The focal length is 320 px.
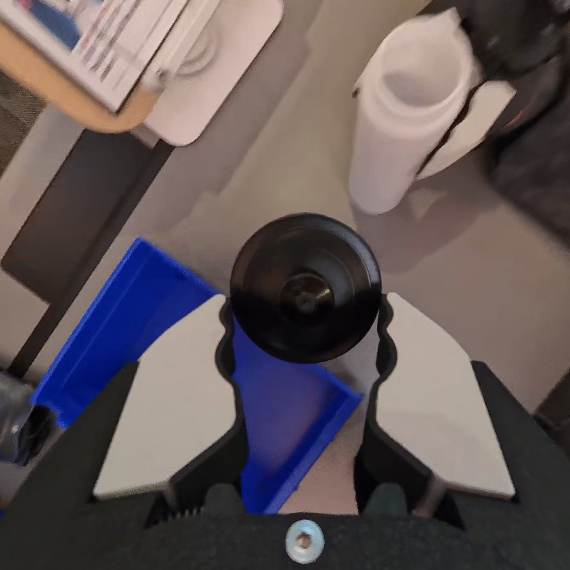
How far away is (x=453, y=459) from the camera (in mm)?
58

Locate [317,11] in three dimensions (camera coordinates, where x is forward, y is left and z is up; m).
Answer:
(0.441, -0.045, 0.338)

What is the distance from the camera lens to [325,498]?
1.279 ft

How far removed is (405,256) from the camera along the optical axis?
0.400 m

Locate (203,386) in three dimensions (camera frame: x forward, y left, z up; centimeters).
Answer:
(8.1, 2.0, -2.7)

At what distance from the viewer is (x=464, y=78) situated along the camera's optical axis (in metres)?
0.211

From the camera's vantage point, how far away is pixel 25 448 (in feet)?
1.393

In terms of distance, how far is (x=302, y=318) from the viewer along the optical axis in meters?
0.128

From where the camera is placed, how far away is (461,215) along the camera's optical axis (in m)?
0.393

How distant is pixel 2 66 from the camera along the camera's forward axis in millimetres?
270

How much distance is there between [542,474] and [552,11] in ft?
1.164

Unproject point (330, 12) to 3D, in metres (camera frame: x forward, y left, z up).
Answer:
(0.438, -0.061, 0.335)

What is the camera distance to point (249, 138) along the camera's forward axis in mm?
442

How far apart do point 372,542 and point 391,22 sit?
539 millimetres

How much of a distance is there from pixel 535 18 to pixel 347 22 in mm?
241

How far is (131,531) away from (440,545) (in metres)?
0.050

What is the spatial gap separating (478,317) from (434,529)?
40.2 centimetres

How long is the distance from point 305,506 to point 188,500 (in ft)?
1.375
